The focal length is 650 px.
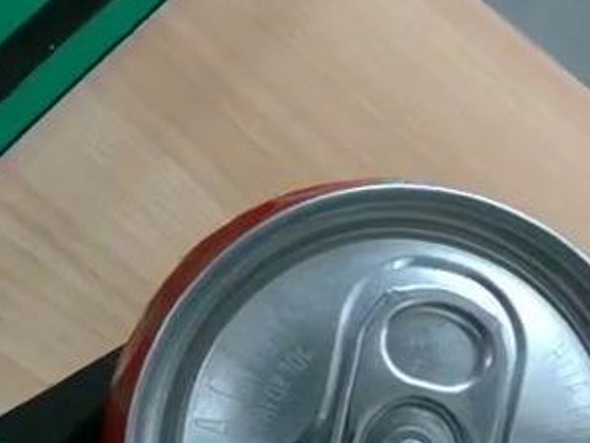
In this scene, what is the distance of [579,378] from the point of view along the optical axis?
65 mm

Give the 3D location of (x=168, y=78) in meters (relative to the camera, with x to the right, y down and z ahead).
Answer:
(-0.038, -0.043, 0.201)

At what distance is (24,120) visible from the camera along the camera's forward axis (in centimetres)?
20.1

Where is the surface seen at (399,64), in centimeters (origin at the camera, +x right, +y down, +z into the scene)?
(3.3, -4.9, 20.7)

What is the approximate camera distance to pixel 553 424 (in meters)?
0.063

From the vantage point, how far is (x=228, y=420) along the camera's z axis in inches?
2.46

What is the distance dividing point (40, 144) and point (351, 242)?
15.2 cm

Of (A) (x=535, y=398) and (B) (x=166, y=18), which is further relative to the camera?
(B) (x=166, y=18)

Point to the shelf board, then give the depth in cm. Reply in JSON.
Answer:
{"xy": [329, 88], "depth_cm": 20.4}

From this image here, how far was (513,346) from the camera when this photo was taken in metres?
0.065

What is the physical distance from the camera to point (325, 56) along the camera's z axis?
0.206m

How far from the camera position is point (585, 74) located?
1322 millimetres

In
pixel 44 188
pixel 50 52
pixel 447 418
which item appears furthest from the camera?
pixel 44 188

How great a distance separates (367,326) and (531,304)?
1.7cm

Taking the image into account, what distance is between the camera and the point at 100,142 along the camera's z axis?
0.195m

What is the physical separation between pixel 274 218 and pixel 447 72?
156mm

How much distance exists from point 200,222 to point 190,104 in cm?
3.7

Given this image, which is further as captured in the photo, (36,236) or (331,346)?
(36,236)
